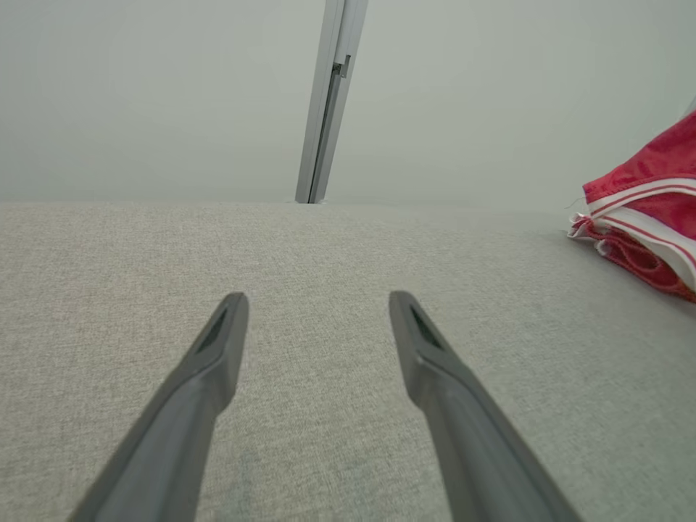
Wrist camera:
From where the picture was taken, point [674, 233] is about 14.4 inches away.
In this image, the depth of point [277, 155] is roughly 24.4 inches.
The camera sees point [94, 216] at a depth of 11.2 inches.
